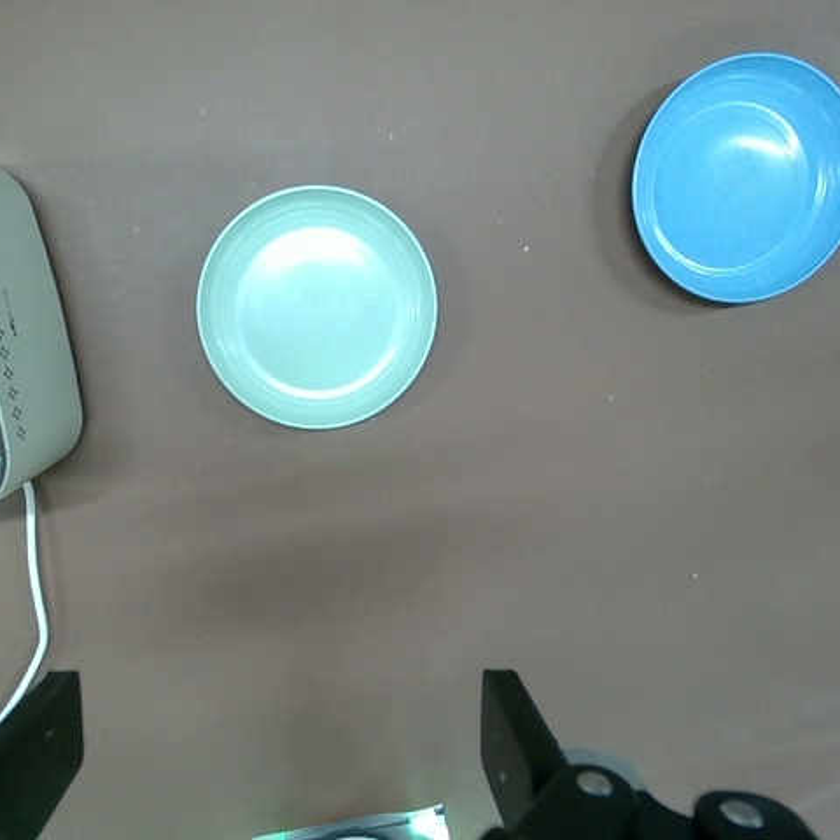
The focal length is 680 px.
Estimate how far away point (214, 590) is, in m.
0.625
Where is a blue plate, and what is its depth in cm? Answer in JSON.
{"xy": [751, 156], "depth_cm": 57.1}
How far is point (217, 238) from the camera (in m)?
0.571
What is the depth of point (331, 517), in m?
0.618
